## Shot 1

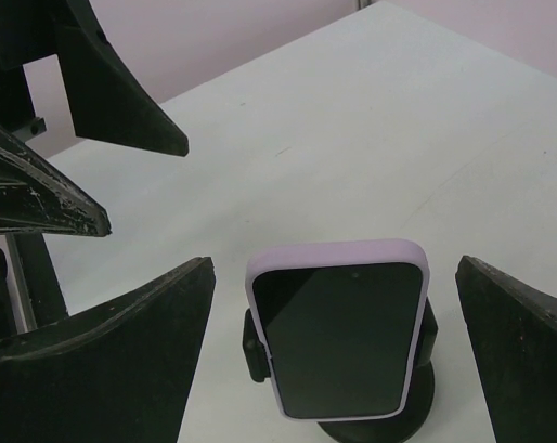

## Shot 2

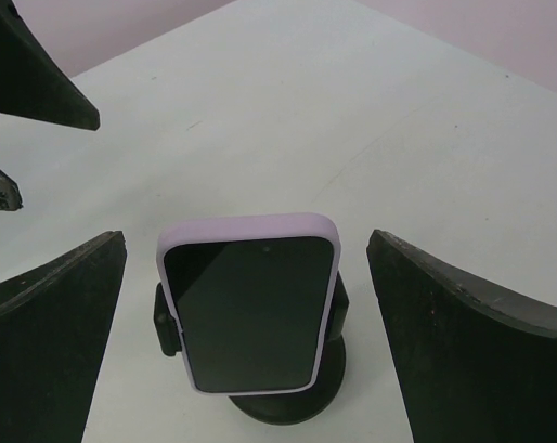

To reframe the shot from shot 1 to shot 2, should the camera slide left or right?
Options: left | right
right

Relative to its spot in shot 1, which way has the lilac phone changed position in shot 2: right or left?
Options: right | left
left

